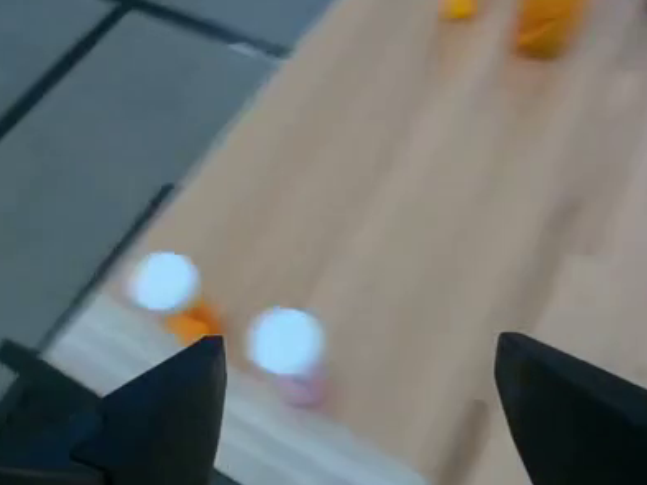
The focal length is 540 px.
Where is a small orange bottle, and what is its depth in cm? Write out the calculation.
Pixel: (560, 22)
Edges: (520, 3), (584, 14)
Size in pixels = sqrt((584 - 520)^2 + (14 - 3)^2) = 65 px
True size: about 3.9 cm
Distance from the camera = focal length * true size / size in pixels = 540 * 3.9 / 65 = 32.4 cm
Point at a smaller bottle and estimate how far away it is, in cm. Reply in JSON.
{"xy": [165, 280], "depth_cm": 21.7}
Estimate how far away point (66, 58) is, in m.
1.589
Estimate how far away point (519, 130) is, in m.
0.312
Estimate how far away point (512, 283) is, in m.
0.269
